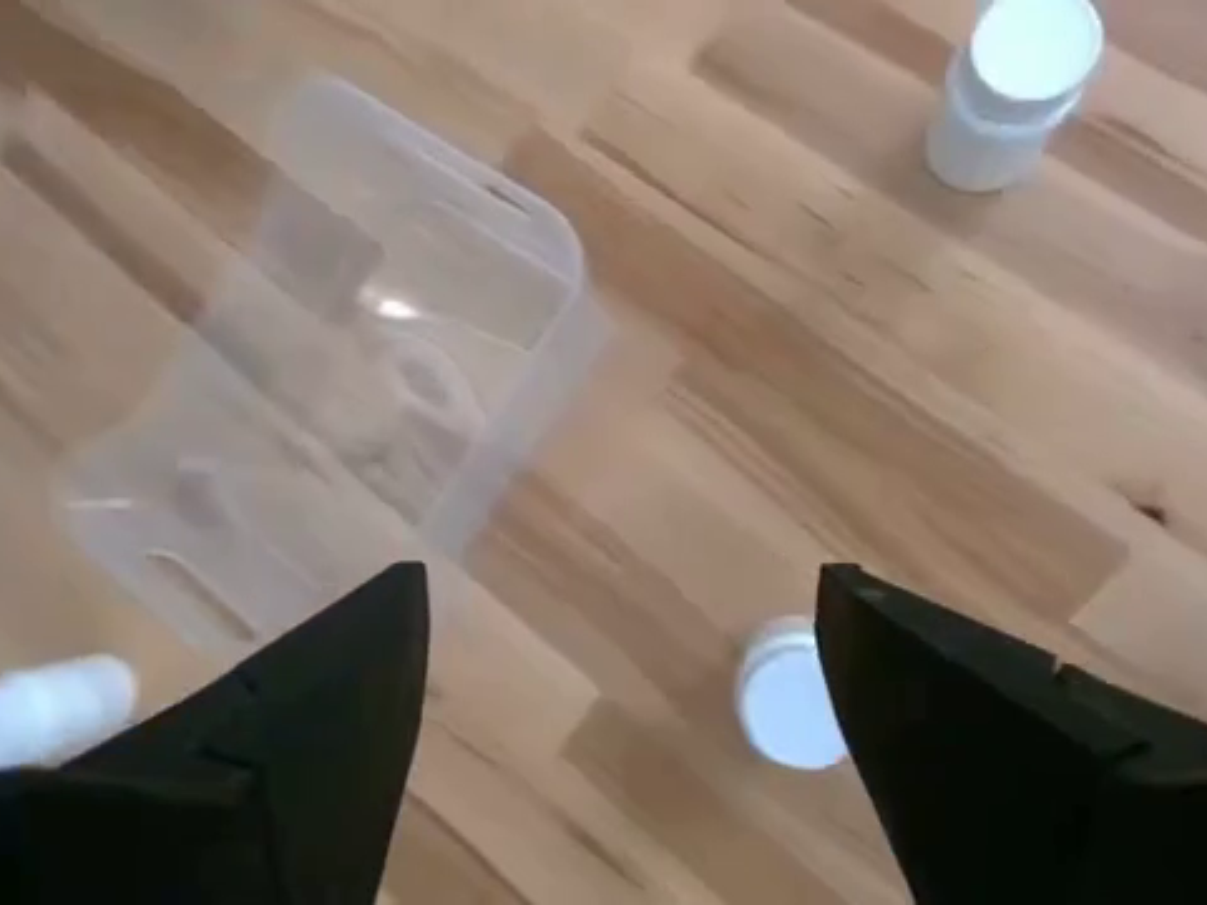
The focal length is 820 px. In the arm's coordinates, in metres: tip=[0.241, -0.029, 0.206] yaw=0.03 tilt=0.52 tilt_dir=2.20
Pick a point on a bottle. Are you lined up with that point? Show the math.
Bottle: at (1022, 71)
Going straight down, the gripper lands at: (755, 539)
Gap right in the picture ≈ 0.083 m
Gap up in the picture ≈ 0.139 m
Picture right, in the arm's axes = (cos(yaw), sin(yaw)) = (cos(0.03), sin(0.03)) = (1.000, 0.030)
Picture up, in the arm's axes = (-sin(yaw), cos(yaw)) = (-0.030, 1.000)
Move = gap right × picture right + gap up × picture up = 0.083 × (1.000, 0.030) + 0.139 × (-0.030, 1.000) = (0.079, 0.141) m
New position = tip + move = (0.241, -0.029) + (0.079, 0.141) = (0.320, 0.112) m
Distance to move = √(0.079² + 0.141²) = 0.162 m
Lined up (within 0.02 m)? 0.162 ≥ 0.02, so no
